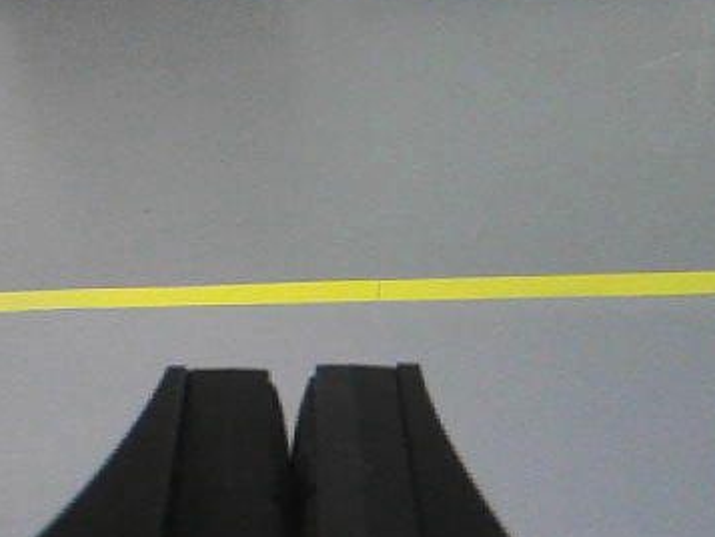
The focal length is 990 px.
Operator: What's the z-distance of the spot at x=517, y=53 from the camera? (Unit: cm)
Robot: 223.6 cm
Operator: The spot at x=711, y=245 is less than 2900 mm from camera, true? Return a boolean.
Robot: true
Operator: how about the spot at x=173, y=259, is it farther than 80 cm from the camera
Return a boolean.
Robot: true
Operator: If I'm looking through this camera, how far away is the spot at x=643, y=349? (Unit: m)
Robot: 1.429 m
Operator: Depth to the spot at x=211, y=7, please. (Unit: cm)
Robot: 265.9 cm
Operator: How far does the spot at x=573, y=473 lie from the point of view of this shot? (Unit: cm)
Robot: 126.0 cm
